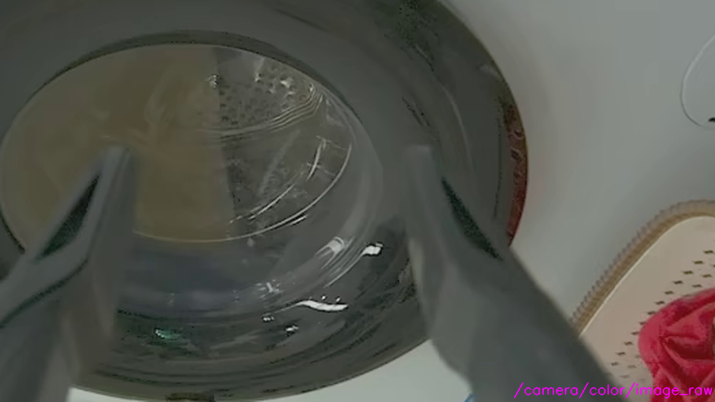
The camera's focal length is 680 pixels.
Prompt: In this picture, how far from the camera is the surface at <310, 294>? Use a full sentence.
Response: The distance from the camera to the surface at <310, 294> comes out to 631 mm.

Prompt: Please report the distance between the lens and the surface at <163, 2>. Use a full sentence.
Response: The surface at <163, 2> sits 377 mm from the camera.

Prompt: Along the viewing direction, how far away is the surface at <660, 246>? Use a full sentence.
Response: The estimated depth of the surface at <660, 246> from the camera is 552 mm.

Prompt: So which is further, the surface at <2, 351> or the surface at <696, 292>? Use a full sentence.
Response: Of the pair the surface at <2, 351> and the surface at <696, 292>, the one farther out is the surface at <696, 292>.

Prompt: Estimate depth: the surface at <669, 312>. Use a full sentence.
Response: The range from the camera to the surface at <669, 312> is 599 mm.

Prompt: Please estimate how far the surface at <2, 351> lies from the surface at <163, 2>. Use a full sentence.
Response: The distance of the surface at <2, 351> from the surface at <163, 2> is about 342 mm.

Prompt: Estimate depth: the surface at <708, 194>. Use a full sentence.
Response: The surface at <708, 194> lies at roughly 624 mm from the camera.

